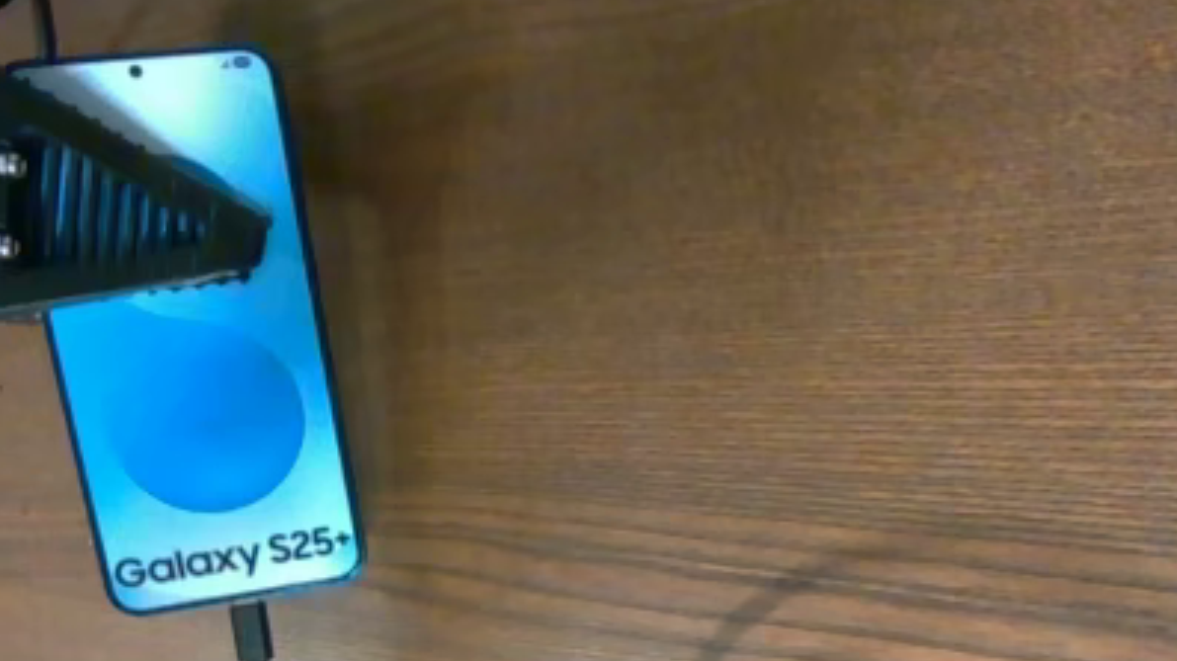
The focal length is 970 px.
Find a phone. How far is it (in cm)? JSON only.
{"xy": [191, 366], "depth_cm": 27.3}
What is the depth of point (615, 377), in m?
0.27
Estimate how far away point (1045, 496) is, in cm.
22.0
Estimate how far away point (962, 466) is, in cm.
22.8
